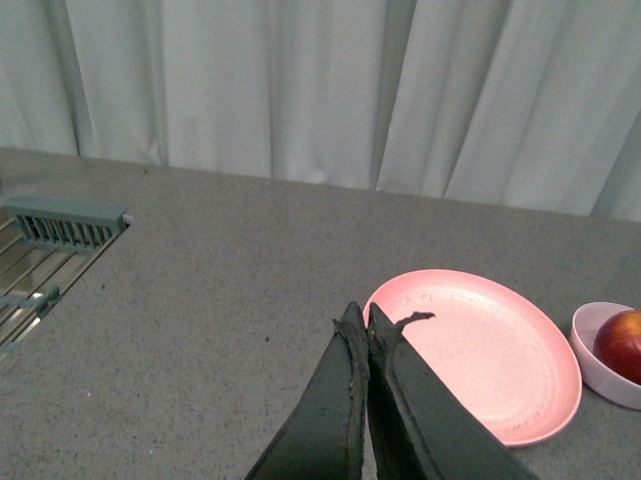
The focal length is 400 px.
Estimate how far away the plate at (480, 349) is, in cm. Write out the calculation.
Actual span ≈ 22.4 cm
Edge pixels: (404, 274), (571, 419)
Span in the image = √((571 − 404)² + (419 − 274)²) = 221 px
Depth = focal length × actual span ÷ span in the image = 400 × 22.4 ÷ 221 = 40.5 cm
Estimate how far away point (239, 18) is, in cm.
61.4
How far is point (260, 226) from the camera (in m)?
0.63
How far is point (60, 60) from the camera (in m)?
0.71
